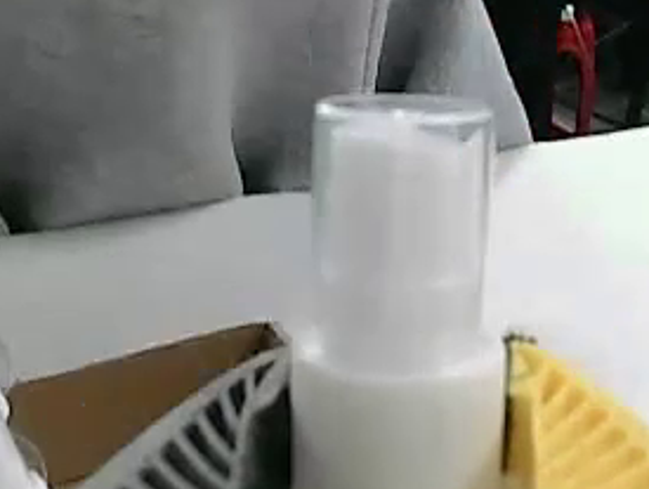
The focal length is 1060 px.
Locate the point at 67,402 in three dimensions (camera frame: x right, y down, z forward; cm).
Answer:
(-9.1, 5.6, 39.9)

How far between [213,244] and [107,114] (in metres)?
0.097

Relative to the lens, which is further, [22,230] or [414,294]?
[22,230]

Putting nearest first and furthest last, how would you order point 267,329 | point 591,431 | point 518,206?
point 591,431, point 267,329, point 518,206

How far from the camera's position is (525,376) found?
0.394 feet

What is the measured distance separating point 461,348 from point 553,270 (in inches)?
18.13

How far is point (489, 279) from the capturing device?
0.552 m

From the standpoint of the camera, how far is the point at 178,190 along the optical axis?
557 millimetres

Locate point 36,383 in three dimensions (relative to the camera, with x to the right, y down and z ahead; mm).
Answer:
(-100, 48, 392)

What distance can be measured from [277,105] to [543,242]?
0.167 m

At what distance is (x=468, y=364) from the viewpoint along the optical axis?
113mm

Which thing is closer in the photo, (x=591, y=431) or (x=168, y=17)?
(x=591, y=431)

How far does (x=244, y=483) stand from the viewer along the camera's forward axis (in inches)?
4.06

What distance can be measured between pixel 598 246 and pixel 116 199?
0.259m

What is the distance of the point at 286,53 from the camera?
526mm

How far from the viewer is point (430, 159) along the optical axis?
0.356ft

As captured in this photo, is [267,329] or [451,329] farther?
[267,329]

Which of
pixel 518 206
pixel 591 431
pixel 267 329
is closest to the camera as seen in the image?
pixel 591 431

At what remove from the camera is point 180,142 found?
535 mm

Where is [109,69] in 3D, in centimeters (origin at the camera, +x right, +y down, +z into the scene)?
(-9.7, -7.9, 48.9)

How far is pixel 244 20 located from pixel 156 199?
110mm

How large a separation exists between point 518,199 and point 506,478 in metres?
0.517

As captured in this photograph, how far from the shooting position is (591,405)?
0.369 feet
